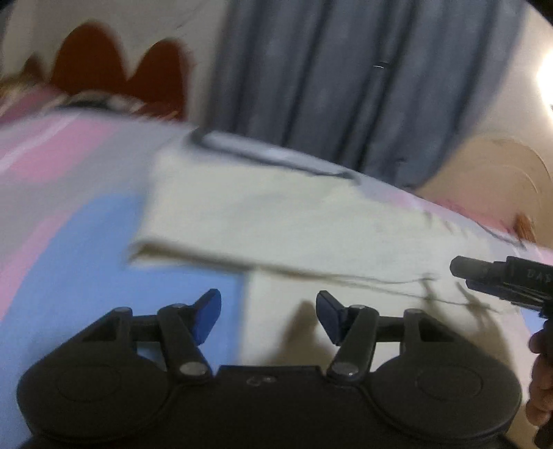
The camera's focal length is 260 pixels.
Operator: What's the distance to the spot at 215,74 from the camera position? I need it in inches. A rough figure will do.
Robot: I'd say 39 inches.
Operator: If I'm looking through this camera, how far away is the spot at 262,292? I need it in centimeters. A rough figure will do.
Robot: Depth: 15 centimeters.
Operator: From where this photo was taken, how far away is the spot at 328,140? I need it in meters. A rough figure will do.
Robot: It's about 1.16 meters away.
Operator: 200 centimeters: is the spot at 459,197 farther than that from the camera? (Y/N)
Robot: N.
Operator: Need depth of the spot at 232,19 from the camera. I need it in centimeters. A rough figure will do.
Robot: About 81 centimeters from the camera.
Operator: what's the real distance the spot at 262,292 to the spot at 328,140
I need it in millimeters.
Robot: About 1157 millimeters, straight-line.
